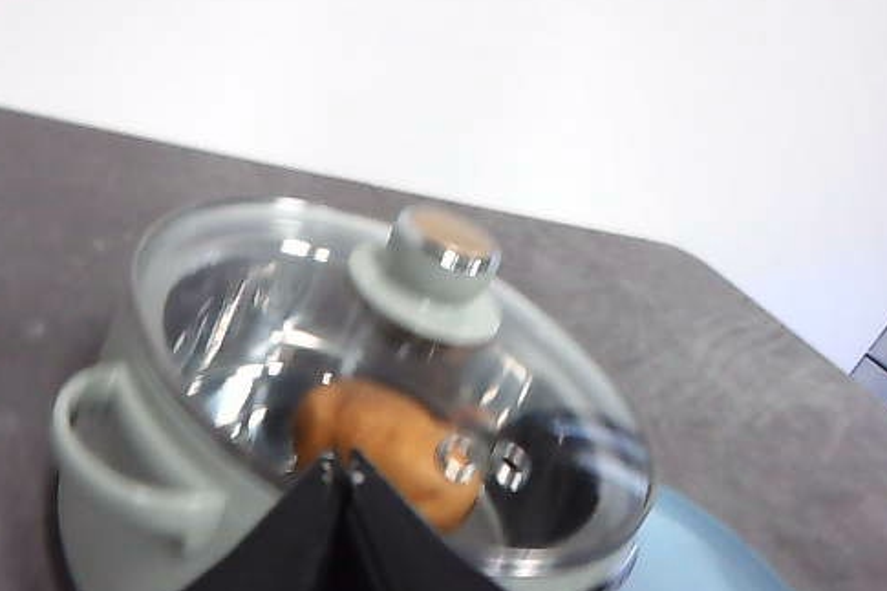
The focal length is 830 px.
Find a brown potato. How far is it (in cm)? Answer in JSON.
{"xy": [350, 414], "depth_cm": 38.0}
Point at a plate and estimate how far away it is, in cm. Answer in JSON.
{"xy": [695, 582], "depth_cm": 53.3}
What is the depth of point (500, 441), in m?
0.434
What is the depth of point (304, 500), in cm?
11.0
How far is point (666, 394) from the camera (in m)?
0.771
